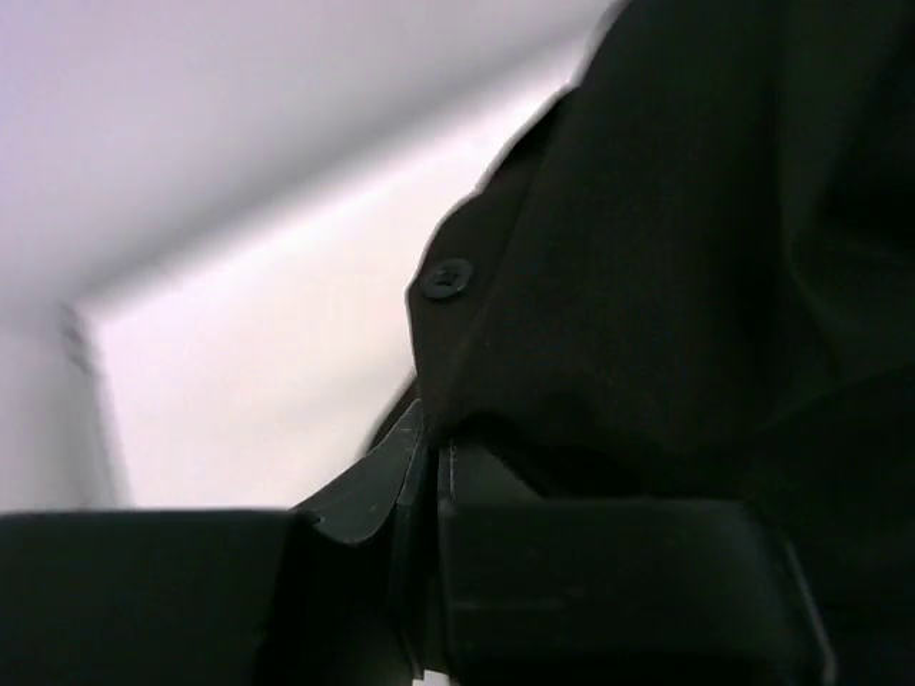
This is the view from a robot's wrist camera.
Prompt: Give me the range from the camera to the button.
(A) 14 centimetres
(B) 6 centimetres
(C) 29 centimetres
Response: (A) 14 centimetres

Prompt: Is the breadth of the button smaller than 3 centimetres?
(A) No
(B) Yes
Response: (B) Yes

